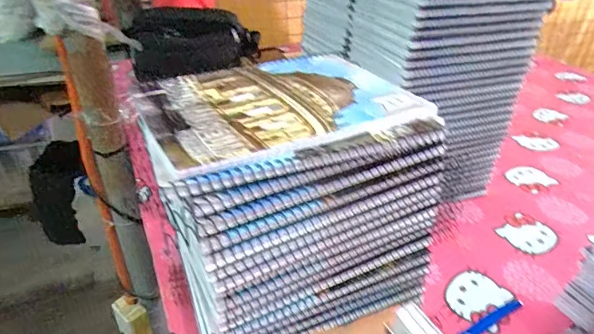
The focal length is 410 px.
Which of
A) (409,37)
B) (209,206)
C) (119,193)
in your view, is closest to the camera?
(209,206)

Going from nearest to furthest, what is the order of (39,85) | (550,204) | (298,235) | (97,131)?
(298,235), (550,204), (97,131), (39,85)

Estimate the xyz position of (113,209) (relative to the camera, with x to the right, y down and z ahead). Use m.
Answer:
(-0.364, 0.085, 0.825)

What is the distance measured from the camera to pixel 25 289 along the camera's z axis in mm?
1539

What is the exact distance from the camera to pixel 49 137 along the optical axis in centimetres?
185.9

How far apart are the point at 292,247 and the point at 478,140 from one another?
1.359ft

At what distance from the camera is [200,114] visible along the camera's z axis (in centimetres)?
29.9

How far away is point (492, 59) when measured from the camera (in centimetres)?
53.7

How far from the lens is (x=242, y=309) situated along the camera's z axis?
0.295m

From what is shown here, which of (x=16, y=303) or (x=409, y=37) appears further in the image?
(x=16, y=303)

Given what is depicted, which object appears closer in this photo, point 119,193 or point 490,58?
point 490,58

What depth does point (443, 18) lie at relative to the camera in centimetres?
48.0

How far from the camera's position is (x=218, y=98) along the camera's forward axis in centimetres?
32.6

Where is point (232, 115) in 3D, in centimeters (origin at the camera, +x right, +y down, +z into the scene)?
(-4.6, -3.7, 29.6)

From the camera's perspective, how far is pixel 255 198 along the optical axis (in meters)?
0.256

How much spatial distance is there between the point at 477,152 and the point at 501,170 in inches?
6.04

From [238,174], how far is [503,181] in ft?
1.933

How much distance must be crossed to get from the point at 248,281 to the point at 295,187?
7.3 cm

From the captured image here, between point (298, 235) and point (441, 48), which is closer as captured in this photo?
point (298, 235)

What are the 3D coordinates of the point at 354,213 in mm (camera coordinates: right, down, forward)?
(41, 33, 298)

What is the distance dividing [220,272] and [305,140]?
0.100 metres

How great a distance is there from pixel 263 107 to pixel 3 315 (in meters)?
1.721

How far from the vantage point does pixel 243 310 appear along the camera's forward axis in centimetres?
29.6
